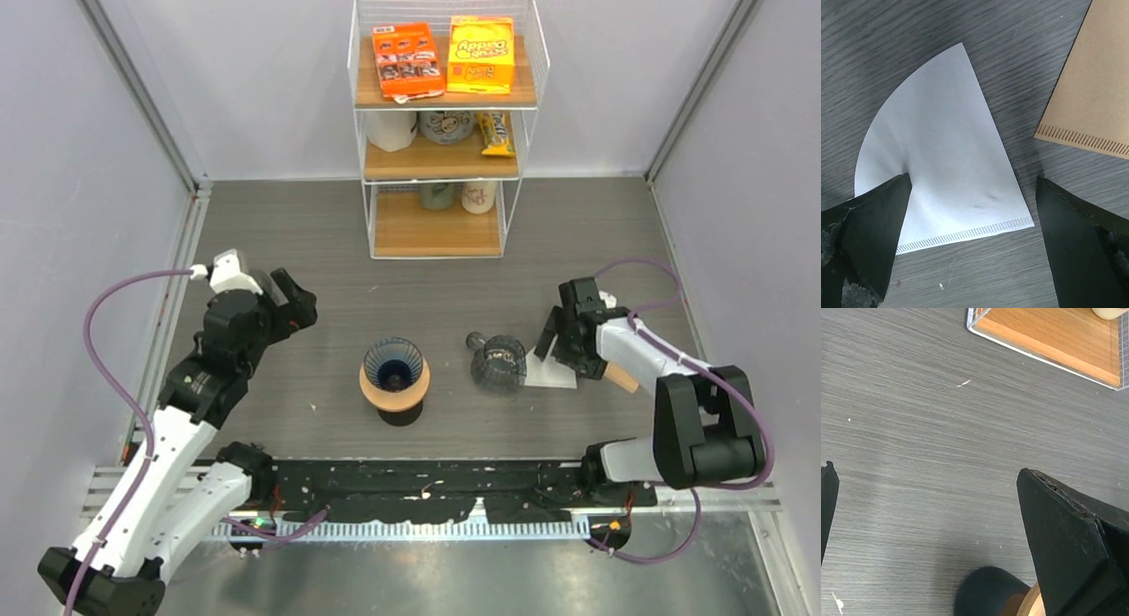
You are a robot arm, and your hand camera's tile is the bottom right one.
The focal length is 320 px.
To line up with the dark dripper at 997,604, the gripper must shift right.
